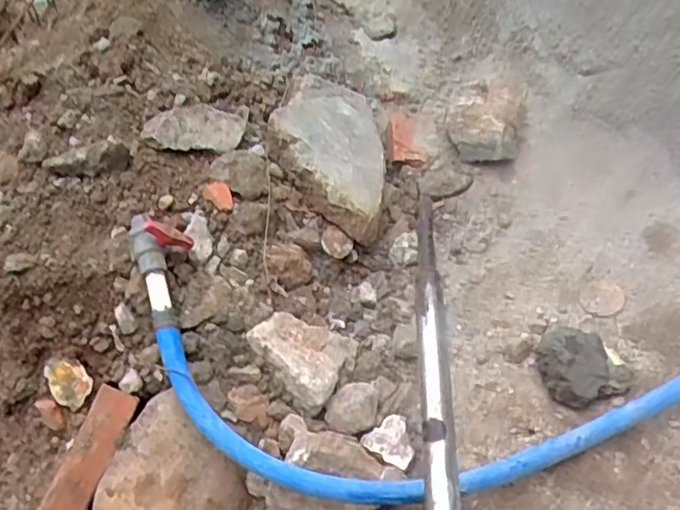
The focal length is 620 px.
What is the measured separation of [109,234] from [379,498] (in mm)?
450

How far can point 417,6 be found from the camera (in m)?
1.265

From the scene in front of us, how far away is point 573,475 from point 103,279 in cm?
57.6

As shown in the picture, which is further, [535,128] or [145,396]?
[535,128]

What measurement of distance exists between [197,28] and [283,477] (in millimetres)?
800

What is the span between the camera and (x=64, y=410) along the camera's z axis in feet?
2.323

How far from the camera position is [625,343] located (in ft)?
2.485

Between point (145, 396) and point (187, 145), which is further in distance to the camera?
point (187, 145)

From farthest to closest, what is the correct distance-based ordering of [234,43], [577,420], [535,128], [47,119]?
[234,43]
[535,128]
[47,119]
[577,420]

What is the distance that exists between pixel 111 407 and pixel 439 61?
0.828m

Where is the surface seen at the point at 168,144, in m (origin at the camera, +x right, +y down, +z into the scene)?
(-0.231, -0.149, 0.834)

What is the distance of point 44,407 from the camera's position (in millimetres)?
718

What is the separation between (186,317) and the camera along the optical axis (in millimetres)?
736

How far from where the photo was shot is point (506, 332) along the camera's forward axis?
0.788 m

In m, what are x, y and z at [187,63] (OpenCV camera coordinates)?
(-0.240, -0.302, 0.973)

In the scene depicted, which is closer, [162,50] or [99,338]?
[99,338]

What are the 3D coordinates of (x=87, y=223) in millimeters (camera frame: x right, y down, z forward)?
(-317, -39, 777)

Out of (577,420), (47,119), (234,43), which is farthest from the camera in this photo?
(234,43)

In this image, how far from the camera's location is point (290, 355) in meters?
0.728

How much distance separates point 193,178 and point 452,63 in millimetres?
550

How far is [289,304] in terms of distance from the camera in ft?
2.610

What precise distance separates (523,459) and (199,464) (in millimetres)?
338

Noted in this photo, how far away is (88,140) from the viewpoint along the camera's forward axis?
0.821m
